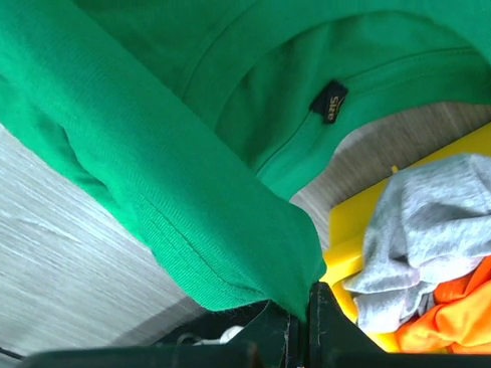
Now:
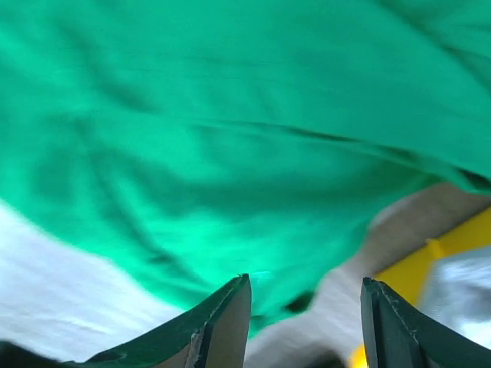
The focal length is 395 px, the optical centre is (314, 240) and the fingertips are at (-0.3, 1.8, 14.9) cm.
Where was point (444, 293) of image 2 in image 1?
[397, 202]
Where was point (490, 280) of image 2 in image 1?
[443, 187]
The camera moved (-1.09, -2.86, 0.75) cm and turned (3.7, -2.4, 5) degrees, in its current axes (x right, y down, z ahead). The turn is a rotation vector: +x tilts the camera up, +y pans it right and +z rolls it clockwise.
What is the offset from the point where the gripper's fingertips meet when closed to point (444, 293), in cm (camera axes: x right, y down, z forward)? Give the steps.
In image 1: (397, 202)
Lens distortion: small
With the camera's turn undone = (397, 202) rotated by (-3.7, 2.4, -5) degrees = (411, 220)
Disparity in y = 220 - 293 = -73 px
Pixels from centre = 220 - 240 = -20 px
Depth = (focal length × move down - pixels from centre × move ahead) / disparity = (395 × (-2.86) - (-20) × 0.75) / (-73) = (-1129.7 - (-15)) / (-73) = -1114.7 / (-73) = 15.3 cm
Right of the camera = (x - centre x) × depth / focal length = (444 - 314) × 15.3 / 395 = 5.0 cm
Down from the camera = (y - centre y) × depth / focal length = (293 - 240) × 15.3 / 395 = 2.1 cm
Offset = (right, down, depth) - fingertips = (5.0, 2.1, 15.3) - (-0.3, 1.8, 14.9) = (5.3, 0.3, 0.4) cm
Between the fingers? no
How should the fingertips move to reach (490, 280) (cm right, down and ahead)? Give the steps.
In image 1: (443, 187)
Lens distortion: small
With the camera's turn undone = (443, 187) rotated by (-3.7, 2.4, -5) degrees = (456, 200)
Disparity in y = 200 - 280 = -80 px
Pixels from centre = 200 - 240 = -40 px
Depth = (focal length × move down - pixels from centre × move ahead) / disparity = (395 × (-2.86) - (-40) × 0.75) / (-80) = (-1129.7 - (-30)) / (-80) = -1099.7 / (-80) = 13.7 cm
Right of the camera = (x - centre x) × depth / focal length = (490 - 314) × 13.7 / 395 = 6.1 cm
Down from the camera = (y - centre y) × depth / focal length = (280 - 240) × 13.7 / 395 = 1.4 cm
Offset = (right, down, depth) - fingertips = (6.1, 1.4, 13.7) - (-0.3, 1.8, 14.9) = (6.4, -0.4, -1.2) cm
Between the fingers? no
